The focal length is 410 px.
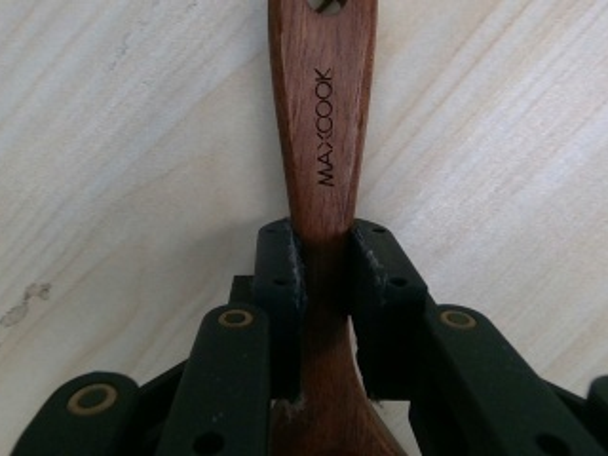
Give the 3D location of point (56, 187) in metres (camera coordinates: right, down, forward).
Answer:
(-0.065, -0.011, 0.104)

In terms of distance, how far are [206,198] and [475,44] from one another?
3.04 inches

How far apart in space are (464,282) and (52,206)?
0.112 m

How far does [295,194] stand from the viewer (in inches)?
3.39

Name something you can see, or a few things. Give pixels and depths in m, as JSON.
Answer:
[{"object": "pale wood-grain desk", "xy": [548, 143], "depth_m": 0.108}]

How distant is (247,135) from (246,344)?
2.31 inches

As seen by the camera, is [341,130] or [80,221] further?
[80,221]

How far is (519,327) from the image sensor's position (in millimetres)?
118

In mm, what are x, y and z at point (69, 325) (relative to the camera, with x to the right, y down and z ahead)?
(-66, 27, 112)

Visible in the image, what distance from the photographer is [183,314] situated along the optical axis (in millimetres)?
113

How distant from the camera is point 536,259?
0.114 meters

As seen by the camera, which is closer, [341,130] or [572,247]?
[341,130]

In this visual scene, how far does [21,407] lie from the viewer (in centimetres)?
11.6

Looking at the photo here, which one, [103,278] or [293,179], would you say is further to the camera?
[103,278]

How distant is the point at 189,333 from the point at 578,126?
4.58 inches

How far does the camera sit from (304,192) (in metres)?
0.085

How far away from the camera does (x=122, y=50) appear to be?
99 millimetres

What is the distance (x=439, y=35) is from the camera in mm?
102
